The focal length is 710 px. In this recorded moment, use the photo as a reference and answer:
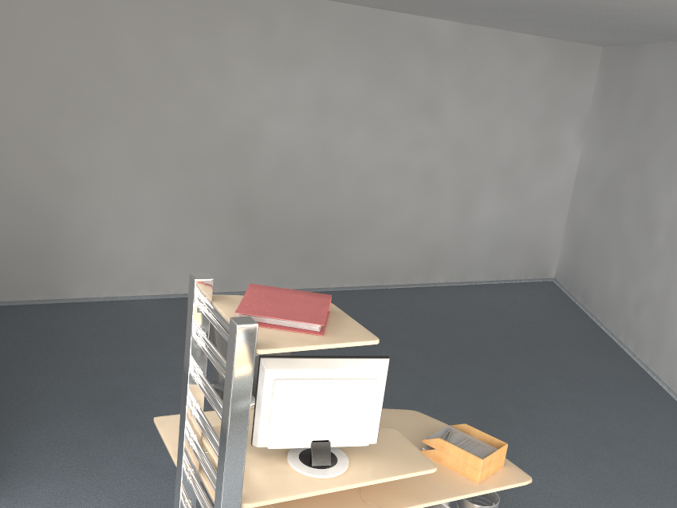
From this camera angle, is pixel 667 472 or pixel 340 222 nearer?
pixel 667 472

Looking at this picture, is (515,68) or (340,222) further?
(515,68)

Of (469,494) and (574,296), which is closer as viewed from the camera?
(469,494)

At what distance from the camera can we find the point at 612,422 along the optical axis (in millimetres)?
5487

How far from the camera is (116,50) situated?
6131 millimetres

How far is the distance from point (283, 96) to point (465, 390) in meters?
3.32

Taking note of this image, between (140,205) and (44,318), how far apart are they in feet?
4.38

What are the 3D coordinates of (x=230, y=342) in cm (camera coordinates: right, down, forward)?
(-36, 29, 231)

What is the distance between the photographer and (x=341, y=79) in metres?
7.19

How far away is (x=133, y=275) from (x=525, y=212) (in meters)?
4.84

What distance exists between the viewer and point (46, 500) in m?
3.73

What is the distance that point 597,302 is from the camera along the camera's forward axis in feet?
26.1

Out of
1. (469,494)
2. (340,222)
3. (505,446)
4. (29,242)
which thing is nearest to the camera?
(469,494)

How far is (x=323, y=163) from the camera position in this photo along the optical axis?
736 centimetres

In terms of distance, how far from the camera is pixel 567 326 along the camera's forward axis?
300 inches

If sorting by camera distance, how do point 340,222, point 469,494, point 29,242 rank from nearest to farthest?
point 469,494, point 29,242, point 340,222

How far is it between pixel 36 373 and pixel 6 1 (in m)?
2.97

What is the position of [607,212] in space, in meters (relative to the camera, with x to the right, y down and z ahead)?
(3.02, -0.46, 7.98)

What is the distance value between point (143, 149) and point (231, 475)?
15.3ft

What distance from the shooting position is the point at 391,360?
6.14m

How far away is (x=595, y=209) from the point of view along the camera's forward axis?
833 centimetres

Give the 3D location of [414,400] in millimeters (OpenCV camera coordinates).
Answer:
(581, 1126, 5424)

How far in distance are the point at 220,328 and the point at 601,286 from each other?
20.9 ft
